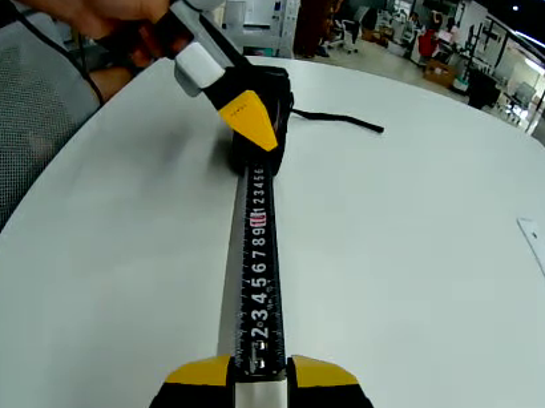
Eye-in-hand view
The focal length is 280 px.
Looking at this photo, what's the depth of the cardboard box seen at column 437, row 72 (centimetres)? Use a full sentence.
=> The distance between the lens and the cardboard box seen at column 437, row 72 is 329.9 centimeters.
